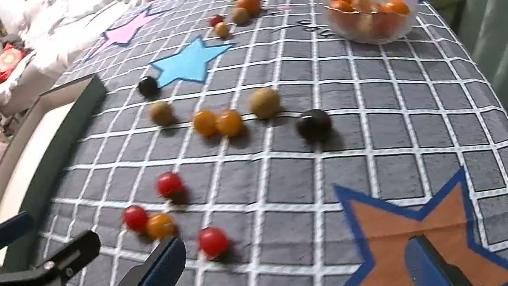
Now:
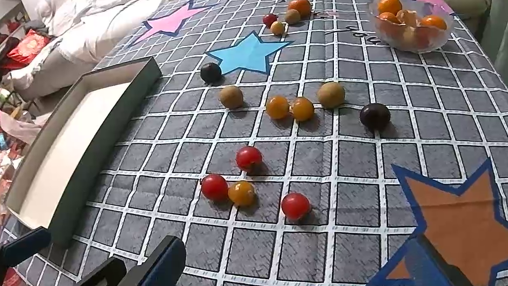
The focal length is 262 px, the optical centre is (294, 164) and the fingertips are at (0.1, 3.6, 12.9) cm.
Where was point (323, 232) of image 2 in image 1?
[244, 272]
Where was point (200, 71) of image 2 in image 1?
[139, 85]
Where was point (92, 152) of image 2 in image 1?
[40, 178]
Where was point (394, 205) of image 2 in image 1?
[333, 237]
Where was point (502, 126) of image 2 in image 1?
[479, 125]
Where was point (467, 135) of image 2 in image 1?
[433, 140]
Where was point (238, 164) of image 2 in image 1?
[160, 192]
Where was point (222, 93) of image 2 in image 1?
[152, 110]
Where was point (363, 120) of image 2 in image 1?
[299, 132]
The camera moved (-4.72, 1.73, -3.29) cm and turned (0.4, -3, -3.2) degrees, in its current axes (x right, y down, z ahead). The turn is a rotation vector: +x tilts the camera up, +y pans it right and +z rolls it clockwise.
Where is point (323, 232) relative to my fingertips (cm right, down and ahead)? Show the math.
Same point in image 1: (244, 272)
Lens distortion: small
Without the rotation = (244, 272) rotated by (-0.4, 3, 3.2) degrees = (252, 271)
Parallax in x = 252 - 323 = -71 px
Pixels from centre = 252 - 294 = -42 px
Depth = (focal length * move right - pixels from centre * move ahead) / parallax = (262 * (-4.72) - (-42) * (-3.29)) / (-71) = (-1236.64 - 138.18) / (-71) = -1374.82 / (-71) = 19.4 cm
Right of the camera: about 2.2 cm
Down from the camera: about 5.2 cm
Offset = (right, down, depth) - fingertips = (2.2, 5.2, 19.4) - (0.1, 3.6, 12.9) = (2.1, 1.6, 6.5) cm
Between the fingers? no
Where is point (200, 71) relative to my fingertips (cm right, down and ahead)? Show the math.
Same point in image 1: (139, 85)
Lens distortion: too large to triangulate
Depth: about 30.5 cm
Right of the camera: about -12.0 cm
Down from the camera: about -11.9 cm
Offset = (right, down, depth) - fingertips = (-12.0, -11.9, 30.5) - (0.1, 3.6, 12.9) = (-12.1, -15.5, 17.6) cm
Between the fingers? no
